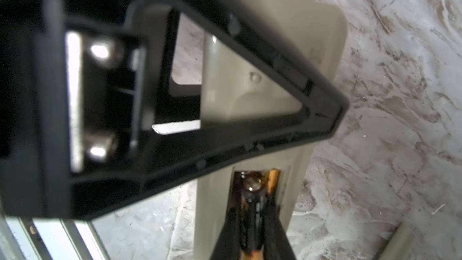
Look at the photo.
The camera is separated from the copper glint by 8.6 cm.
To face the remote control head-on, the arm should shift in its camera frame up.
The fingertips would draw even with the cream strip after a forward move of 5.7 cm.
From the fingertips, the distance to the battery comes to 1.0 cm.
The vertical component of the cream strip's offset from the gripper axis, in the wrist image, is 13.3 cm down.
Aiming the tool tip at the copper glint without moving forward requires 1.0 cm right and 2.2 cm up.
